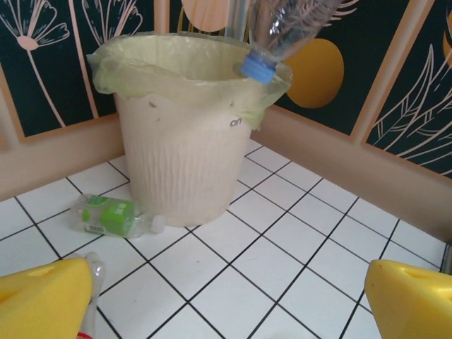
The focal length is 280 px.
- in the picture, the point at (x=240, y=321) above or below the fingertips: Below
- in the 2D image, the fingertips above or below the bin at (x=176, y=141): Below
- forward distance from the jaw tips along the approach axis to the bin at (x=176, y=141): 32.2 centimetres
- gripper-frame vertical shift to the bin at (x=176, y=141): Down: 7.3 centimetres
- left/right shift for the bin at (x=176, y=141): Left: 7.4 centimetres
